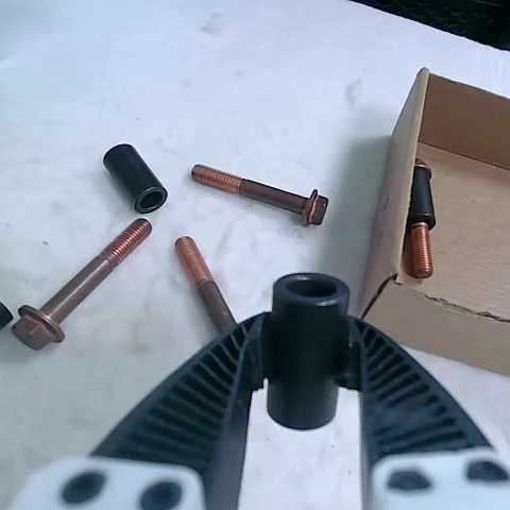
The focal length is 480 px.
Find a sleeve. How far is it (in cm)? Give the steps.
Pixel: (306, 372)
Endpoints: (307, 273), (307, 429)
Size in pixels = 429 - 273 = 156 px
True size ~ 4.2 cm
Distance = focal length * true size / size in pixels = 480 * 4.2 / 156 = 12.9 cm
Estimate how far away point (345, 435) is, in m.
0.202
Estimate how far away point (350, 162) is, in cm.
29.7
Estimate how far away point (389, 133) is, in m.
0.321
